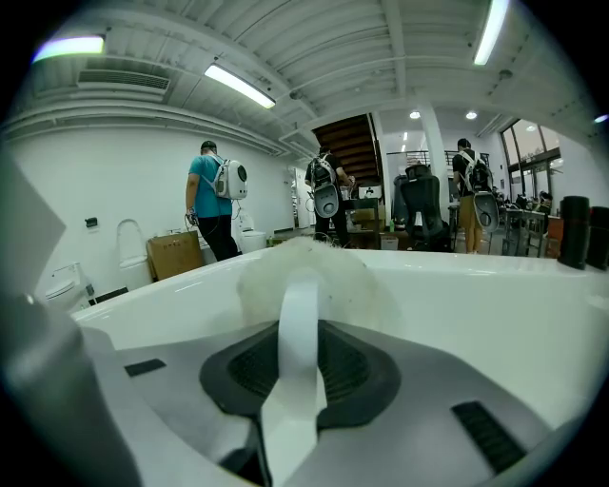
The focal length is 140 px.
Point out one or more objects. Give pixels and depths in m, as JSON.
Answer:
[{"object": "handle", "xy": [296, 341], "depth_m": 0.077}, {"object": "teal shirt", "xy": [212, 204], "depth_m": 1.340}]

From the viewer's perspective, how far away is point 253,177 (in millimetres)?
2967

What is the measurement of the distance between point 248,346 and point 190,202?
165.3cm

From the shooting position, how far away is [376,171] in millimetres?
3354

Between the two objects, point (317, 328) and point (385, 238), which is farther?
point (385, 238)

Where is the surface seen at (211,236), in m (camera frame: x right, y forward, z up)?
(-1.010, 1.426, 0.119)

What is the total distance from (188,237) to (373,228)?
267.0 centimetres

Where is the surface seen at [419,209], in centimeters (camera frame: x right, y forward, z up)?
(124.6, 127.1, 40.3)

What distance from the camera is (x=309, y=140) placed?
3005 mm

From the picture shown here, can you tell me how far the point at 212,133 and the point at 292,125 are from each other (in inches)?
64.75

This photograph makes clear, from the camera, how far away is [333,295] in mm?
103

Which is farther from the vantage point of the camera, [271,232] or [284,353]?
[271,232]

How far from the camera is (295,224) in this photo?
14.807 ft

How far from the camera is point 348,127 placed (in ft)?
8.36

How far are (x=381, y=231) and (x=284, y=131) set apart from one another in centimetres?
287.2

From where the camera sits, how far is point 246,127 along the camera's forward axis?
7.379ft

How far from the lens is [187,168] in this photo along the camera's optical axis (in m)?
1.80

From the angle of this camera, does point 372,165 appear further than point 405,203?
Yes
